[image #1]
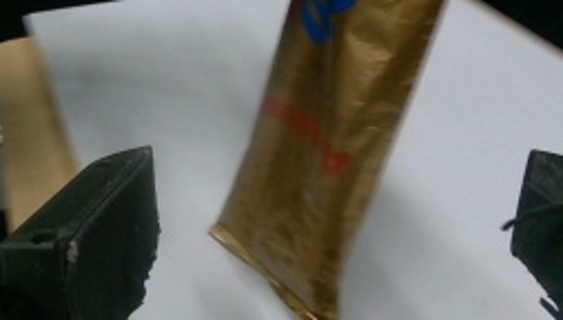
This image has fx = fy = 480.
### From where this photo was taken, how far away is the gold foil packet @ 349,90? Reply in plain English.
18.0 centimeters or so.

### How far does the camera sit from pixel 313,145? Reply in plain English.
Looks like 20.6 centimeters.

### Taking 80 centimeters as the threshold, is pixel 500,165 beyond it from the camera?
nope

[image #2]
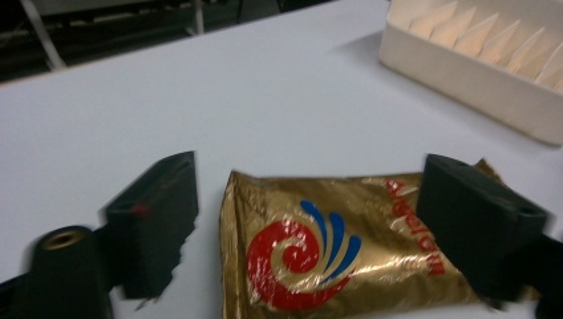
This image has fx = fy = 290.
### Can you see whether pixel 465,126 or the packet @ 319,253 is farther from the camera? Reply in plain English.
My answer is pixel 465,126.

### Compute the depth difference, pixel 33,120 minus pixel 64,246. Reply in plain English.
16.8 centimeters, approximately.

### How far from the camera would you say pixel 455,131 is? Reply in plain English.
Its depth is about 27.8 centimeters.

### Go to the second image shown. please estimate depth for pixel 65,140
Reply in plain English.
About 21.7 centimeters from the camera.

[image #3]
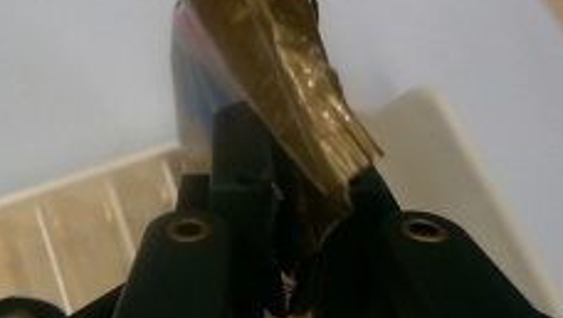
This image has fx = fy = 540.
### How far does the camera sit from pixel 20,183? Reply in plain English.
23.6 centimeters, roughly.

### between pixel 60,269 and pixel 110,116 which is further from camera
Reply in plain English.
Pixel 110,116 is more distant.

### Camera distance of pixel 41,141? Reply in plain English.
Estimated at 24.4 centimeters.

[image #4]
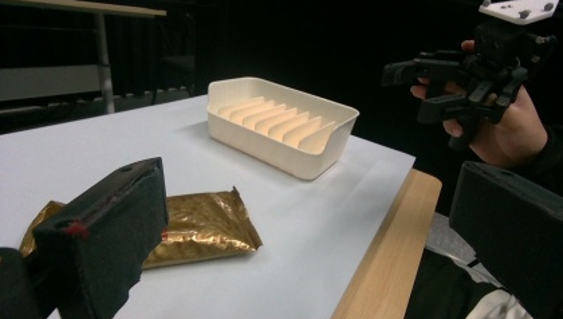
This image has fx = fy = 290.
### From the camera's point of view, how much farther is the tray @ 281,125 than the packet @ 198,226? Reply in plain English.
17.7 centimeters more distance.

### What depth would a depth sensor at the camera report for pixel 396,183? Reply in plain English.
Its depth is about 48.2 centimeters.

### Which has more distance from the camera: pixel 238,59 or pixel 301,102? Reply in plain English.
I think pixel 238,59.

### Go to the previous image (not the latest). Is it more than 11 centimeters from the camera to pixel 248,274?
nope

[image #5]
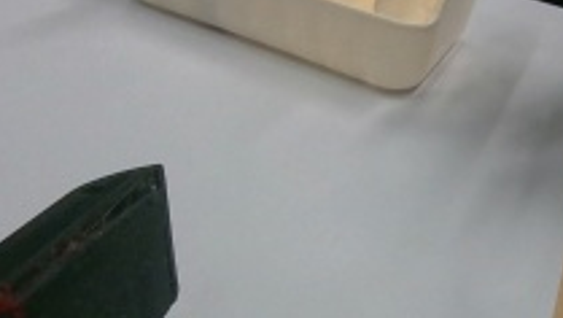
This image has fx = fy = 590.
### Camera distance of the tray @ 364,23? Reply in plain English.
The camera is 32.9 centimeters from the tray @ 364,23.

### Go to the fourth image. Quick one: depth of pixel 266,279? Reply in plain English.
Roughly 27.0 centimeters.

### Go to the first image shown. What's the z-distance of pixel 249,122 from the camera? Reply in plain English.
Close to 41.0 centimeters.

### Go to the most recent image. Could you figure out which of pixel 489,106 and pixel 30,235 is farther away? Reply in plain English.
My answer is pixel 489,106.

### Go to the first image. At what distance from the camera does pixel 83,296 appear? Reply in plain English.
That's 6.8 centimeters.

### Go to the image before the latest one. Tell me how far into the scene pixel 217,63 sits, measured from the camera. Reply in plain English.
That's 159.3 centimeters.

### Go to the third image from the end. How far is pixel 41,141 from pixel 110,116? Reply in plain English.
Straight line: 3.4 centimeters.

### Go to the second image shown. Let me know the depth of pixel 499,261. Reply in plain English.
6.7 centimeters or so.

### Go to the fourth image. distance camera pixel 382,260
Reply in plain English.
It's about 34.3 centimeters away.

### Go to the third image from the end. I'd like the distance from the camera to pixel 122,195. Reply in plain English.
Approximately 23.6 centimeters.

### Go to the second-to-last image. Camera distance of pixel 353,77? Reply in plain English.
109.1 centimeters, roughly.

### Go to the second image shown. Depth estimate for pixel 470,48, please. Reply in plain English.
Somewhere near 31.1 centimeters.

